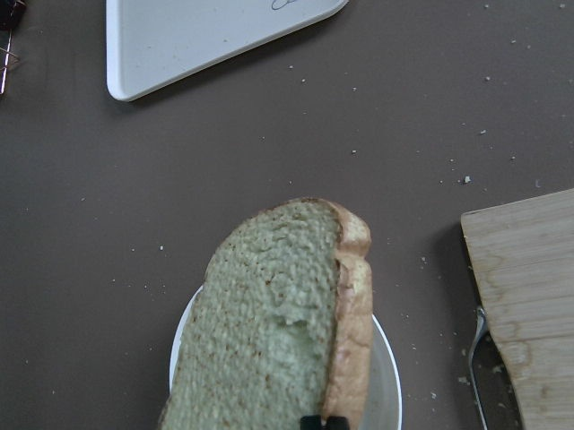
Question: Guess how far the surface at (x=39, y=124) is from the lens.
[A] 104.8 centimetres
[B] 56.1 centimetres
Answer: [B]

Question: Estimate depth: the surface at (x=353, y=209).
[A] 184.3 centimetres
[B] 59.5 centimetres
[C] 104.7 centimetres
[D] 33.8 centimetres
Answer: [D]

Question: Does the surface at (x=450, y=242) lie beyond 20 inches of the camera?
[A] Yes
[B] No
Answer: [B]

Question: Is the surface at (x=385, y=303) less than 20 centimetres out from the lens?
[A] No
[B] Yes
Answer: [A]

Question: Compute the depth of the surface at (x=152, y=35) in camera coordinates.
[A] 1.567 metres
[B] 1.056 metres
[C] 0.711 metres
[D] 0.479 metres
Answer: [D]

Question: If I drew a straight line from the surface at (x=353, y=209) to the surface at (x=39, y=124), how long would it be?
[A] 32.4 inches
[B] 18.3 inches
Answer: [B]

